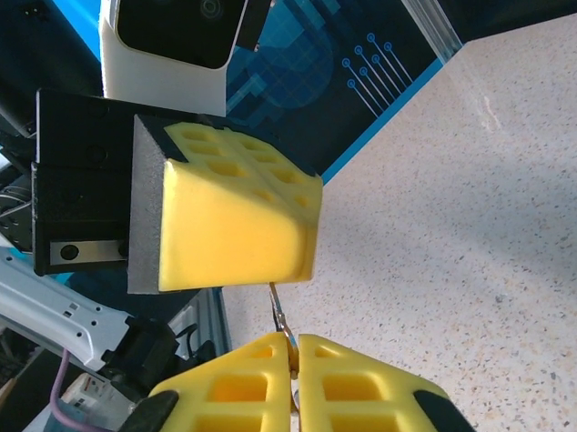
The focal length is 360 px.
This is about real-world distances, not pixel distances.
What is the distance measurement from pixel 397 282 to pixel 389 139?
1.132 feet

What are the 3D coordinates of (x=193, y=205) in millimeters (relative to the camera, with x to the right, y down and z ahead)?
(-22, -2, 84)

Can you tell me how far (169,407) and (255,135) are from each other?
3.80 inches

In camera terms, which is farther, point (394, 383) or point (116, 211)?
point (116, 211)

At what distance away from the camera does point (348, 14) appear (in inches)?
28.33

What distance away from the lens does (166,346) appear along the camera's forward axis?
0.452 meters

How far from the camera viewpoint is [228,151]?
4.20 inches

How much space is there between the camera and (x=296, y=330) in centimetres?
45.7

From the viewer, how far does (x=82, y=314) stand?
40.9 centimetres

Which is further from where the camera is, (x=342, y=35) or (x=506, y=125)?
(x=342, y=35)

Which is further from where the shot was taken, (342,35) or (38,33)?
(342,35)

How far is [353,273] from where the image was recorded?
0.455 metres

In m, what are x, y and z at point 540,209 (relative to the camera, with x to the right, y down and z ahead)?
(0.233, -0.006, 0.327)

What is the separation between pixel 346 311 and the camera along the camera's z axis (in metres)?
0.415

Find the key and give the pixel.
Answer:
(279, 309)

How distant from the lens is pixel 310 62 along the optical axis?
730 mm

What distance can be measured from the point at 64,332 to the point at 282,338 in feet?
1.339

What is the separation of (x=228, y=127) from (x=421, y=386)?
10.3 centimetres
